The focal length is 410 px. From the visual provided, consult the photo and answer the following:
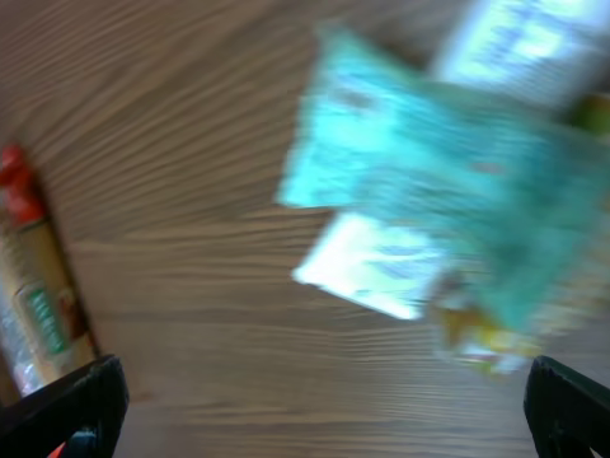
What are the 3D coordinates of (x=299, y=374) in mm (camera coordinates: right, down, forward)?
(-4, 111, 316)

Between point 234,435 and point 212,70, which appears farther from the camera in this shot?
point 234,435

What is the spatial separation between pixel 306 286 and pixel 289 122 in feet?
0.362

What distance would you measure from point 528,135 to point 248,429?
0.338 meters

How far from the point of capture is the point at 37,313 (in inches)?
15.15

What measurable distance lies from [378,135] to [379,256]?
7.4 cm

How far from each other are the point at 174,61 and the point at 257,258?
0.143 m

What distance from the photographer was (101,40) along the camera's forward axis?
0.295 meters

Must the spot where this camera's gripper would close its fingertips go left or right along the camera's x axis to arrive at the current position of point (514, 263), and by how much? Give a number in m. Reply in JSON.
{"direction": "right", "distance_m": 0.076}

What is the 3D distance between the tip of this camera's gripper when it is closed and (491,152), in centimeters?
9.9

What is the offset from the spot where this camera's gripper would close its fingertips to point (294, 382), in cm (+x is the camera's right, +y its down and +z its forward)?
(-1.2, 8.5, 22.7)

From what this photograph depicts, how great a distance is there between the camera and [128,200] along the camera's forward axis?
33.7cm

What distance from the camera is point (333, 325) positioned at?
28.6 centimetres

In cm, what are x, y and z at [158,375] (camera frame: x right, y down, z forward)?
(-14.1, 14.1, 40.3)

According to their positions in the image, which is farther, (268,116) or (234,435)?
(234,435)

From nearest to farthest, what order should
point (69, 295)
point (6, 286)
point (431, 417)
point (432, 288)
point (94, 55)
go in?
point (432, 288) < point (431, 417) < point (94, 55) < point (6, 286) < point (69, 295)

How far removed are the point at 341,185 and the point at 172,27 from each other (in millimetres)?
169

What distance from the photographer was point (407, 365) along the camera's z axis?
26.9 centimetres

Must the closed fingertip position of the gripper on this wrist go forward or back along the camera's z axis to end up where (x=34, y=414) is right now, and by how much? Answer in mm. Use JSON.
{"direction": "back", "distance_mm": 26}

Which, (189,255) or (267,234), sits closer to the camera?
(267,234)

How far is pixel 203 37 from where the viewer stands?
0.843 feet

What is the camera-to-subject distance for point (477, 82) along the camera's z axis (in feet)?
0.518

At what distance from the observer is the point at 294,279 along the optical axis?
0.945 ft

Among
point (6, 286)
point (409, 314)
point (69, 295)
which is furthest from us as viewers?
point (69, 295)

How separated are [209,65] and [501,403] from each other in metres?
0.279

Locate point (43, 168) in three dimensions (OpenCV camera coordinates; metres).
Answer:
(-0.231, -0.054, 0.374)

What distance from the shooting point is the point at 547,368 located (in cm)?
8.4
